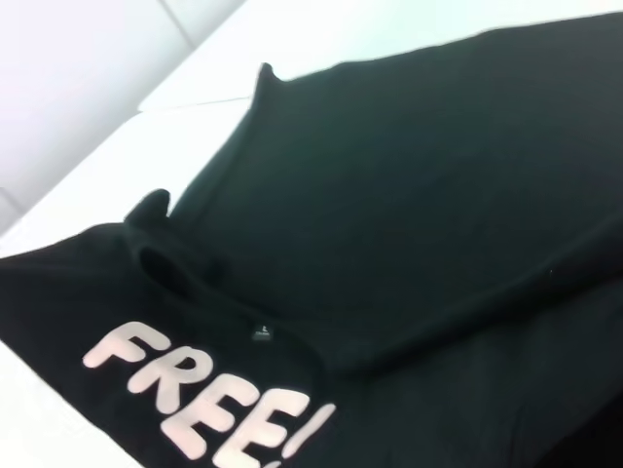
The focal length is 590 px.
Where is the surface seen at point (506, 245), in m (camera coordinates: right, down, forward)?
(0.106, 0.005, 0.330)

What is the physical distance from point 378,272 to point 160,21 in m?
0.80

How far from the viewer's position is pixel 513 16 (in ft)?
1.73

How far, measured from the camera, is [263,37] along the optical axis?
2.828ft

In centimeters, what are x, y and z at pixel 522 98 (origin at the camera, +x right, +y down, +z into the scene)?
(14.6, -9.8, 42.5)

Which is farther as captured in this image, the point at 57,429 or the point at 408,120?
the point at 408,120

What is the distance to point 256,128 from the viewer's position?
0.59 meters

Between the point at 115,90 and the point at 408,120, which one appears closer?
the point at 408,120

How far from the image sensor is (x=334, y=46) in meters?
0.70

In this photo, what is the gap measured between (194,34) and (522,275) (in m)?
0.88

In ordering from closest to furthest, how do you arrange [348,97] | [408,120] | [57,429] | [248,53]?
[57,429] → [408,120] → [348,97] → [248,53]

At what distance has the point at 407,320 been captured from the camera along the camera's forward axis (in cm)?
32.4

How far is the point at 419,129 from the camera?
0.46 m

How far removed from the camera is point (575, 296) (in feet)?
0.94

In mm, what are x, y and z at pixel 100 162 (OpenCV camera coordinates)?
(-300, -102, 823)

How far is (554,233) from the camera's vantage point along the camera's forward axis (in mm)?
321

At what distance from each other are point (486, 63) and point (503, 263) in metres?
0.23

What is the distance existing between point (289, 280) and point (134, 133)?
1.756ft

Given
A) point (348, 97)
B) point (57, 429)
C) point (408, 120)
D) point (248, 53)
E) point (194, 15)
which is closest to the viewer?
point (57, 429)

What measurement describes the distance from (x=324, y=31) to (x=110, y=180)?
0.33 meters

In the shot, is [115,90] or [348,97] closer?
[348,97]

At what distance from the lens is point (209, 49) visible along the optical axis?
0.97 meters

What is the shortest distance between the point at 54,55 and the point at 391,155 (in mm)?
665
